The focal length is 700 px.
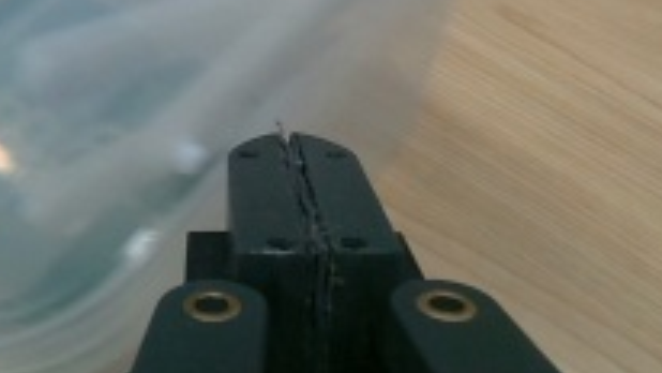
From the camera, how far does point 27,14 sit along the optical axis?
265mm

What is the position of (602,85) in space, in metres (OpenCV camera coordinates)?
(0.099, -0.038, 0.275)

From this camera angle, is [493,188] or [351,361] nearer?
[351,361]

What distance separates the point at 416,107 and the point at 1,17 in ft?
0.549

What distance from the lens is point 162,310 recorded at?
0.071 metres

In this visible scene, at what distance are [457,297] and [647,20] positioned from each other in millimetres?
254

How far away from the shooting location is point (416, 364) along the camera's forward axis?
67 millimetres

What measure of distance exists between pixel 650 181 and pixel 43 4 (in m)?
0.235

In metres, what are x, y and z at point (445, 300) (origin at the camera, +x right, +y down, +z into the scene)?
(0.012, 0.012, 0.077)

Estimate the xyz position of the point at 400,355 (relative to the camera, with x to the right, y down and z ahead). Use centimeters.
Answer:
(0.6, 1.6, 7.1)

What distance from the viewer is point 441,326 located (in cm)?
7.1

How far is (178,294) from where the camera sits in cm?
7.4

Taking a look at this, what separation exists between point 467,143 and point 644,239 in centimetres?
6.3

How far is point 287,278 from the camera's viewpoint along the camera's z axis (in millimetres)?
82

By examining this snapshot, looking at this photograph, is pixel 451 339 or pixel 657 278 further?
pixel 657 278

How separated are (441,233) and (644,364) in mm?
68

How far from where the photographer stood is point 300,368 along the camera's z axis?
8.4 cm

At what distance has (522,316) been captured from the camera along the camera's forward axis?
0.227 meters

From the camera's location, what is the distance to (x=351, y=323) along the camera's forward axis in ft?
0.274

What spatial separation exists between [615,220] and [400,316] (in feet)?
0.635
